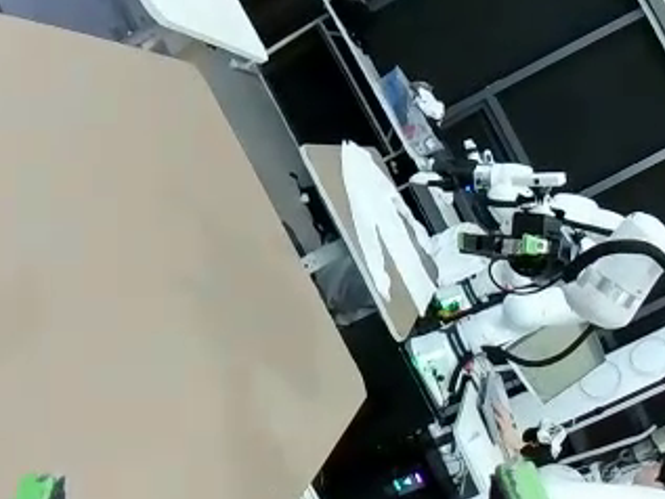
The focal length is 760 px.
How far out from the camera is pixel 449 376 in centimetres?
216.0

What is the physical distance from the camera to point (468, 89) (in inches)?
184.46

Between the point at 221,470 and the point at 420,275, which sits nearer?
the point at 221,470

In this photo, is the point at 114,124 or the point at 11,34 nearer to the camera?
the point at 11,34

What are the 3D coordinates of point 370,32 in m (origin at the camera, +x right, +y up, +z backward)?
(0.251, 1.388, -4.749)

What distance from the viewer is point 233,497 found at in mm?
680

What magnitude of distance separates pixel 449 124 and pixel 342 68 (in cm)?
80.3

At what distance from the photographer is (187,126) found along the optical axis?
101.4cm

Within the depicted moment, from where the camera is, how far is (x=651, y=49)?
435.3 cm

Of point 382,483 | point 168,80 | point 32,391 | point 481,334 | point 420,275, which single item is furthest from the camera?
point 382,483

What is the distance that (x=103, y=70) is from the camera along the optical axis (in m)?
0.85

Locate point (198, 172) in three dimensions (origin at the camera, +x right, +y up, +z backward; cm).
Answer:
(-17.4, 10.0, -97.8)

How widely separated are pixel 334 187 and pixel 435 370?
1.944 ft

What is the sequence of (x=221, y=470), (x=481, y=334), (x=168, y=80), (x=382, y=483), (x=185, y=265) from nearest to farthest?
(x=221, y=470)
(x=185, y=265)
(x=168, y=80)
(x=481, y=334)
(x=382, y=483)

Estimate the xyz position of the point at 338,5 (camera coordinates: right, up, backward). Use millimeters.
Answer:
(52, 1561, -4707)

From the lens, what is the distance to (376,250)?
217.8 cm

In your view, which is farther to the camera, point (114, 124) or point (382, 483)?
point (382, 483)

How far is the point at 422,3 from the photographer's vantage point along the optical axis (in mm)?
4626

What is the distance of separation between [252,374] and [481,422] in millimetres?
1682

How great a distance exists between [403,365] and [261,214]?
1.04 metres

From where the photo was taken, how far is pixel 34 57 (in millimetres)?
718

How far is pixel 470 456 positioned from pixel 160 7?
1.49 metres

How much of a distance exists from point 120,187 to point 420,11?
421.3 centimetres
